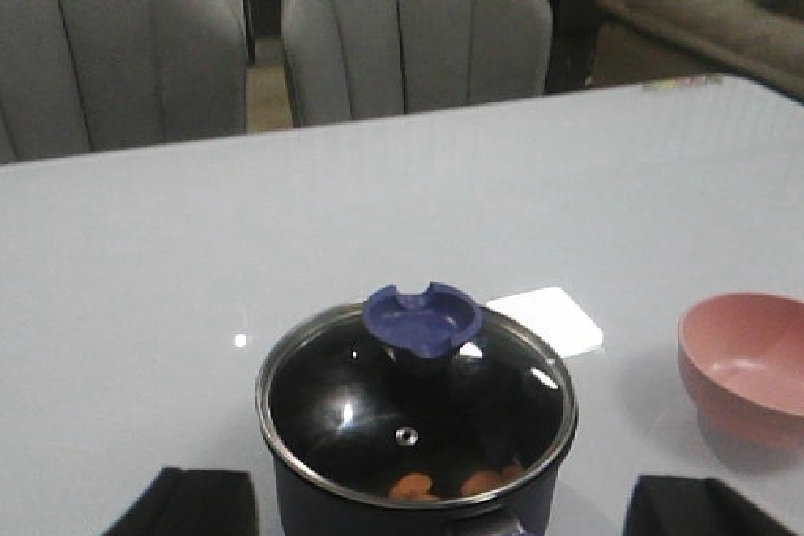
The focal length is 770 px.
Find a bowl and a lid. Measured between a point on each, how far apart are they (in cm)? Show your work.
Bowl: at (779, 371), depth ≈ 54.8 cm
Lid: at (412, 382), depth ≈ 39.1 cm
Difference in the image plane ≈ 25.4 cm
Depth difference = 54.8 - 39.1 = 15.7 cm
Distance = sqrt(difference in the image plane^2 + depth difference^2) = sqrt(25.4^2 + 15.7^2) = 29.9 cm
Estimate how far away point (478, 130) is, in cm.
93.5
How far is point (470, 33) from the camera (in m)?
1.379
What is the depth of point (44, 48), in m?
1.190
